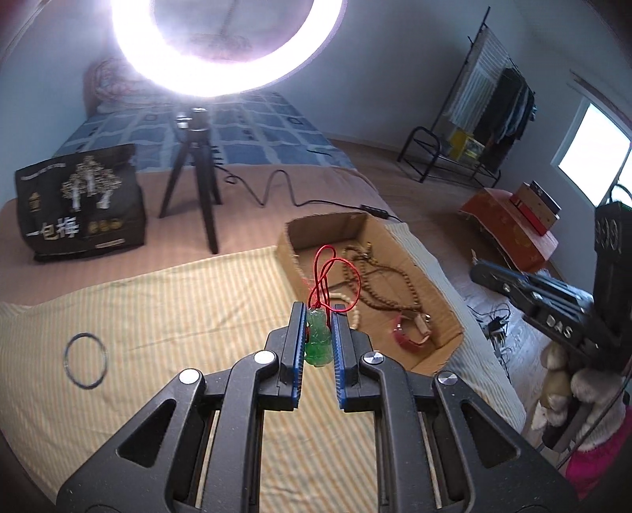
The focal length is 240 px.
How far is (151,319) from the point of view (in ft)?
0.765

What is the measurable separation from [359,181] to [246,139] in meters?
0.357

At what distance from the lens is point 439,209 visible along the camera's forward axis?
1511 mm

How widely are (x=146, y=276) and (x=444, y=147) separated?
84.90 inches

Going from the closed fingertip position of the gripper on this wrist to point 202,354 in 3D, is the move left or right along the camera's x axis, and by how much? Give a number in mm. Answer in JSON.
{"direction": "left", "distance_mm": 126}

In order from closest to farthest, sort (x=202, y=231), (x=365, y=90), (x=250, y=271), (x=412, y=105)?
(x=250, y=271), (x=202, y=231), (x=365, y=90), (x=412, y=105)

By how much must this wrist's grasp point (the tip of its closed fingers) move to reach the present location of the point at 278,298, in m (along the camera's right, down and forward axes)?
(-0.050, 0.031, 0.181)

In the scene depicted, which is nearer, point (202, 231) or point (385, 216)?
point (202, 231)

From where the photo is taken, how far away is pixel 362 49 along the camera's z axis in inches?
49.71

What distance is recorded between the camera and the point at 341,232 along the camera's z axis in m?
0.405

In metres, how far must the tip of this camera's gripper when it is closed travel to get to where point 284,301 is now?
0.189

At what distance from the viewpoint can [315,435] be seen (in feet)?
0.668

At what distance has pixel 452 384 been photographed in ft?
0.188

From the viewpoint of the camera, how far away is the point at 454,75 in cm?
156.7

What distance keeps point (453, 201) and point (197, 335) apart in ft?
6.491

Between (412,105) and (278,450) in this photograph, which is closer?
(278,450)

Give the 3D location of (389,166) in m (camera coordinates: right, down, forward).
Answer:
(0.561, -0.634, 1.747)

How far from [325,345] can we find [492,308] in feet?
4.086

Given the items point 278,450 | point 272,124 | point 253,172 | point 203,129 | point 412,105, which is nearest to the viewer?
point 278,450

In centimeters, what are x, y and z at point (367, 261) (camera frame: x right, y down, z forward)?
(8.5, 2.0, 40.0)

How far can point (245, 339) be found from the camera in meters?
0.261

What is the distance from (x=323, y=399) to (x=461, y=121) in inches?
83.89

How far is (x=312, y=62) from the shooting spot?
126.9cm

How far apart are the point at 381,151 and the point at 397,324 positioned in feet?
6.452

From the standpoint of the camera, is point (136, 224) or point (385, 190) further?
point (385, 190)

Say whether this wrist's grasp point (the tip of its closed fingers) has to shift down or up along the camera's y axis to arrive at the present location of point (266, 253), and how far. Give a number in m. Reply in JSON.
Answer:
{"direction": "up", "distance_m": 0.029}

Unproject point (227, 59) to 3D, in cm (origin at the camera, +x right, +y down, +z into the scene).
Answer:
(-9.7, -20.7, 19.3)
